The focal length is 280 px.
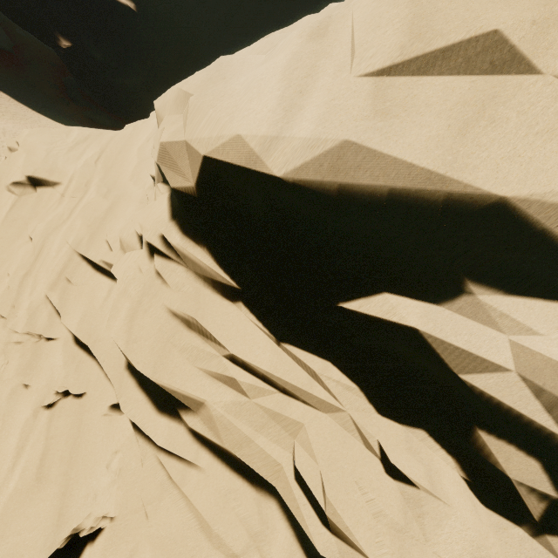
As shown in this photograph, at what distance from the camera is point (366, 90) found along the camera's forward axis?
3014 millimetres

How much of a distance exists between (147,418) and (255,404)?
9.95ft

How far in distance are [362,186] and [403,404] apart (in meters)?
3.40

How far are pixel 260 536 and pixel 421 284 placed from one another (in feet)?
19.3

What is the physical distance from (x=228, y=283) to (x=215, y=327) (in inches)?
32.6

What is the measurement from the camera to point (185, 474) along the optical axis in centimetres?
621

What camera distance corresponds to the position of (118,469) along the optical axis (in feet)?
23.8

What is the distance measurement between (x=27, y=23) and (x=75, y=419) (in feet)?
126

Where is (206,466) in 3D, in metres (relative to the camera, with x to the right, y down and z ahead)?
(-1.60, 4.13, 6.14)

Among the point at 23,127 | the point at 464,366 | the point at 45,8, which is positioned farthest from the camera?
the point at 45,8

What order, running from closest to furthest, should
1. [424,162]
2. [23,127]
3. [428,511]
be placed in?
[424,162] → [428,511] → [23,127]

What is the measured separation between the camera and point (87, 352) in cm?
898

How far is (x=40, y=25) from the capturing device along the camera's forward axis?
88.8 feet

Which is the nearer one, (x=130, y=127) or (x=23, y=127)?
(x=130, y=127)

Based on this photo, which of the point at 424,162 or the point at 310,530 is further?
the point at 310,530

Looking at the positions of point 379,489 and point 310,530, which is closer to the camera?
point 379,489

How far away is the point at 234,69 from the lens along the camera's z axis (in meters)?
4.80

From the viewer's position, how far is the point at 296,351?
4801 mm

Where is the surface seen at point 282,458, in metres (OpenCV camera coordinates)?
(0.06, 3.27, 5.09)

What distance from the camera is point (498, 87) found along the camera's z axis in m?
2.61

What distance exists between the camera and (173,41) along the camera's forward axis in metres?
32.7

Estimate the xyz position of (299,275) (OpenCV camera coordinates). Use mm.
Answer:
(313, -47, 4262)

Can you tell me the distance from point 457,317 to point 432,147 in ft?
6.34
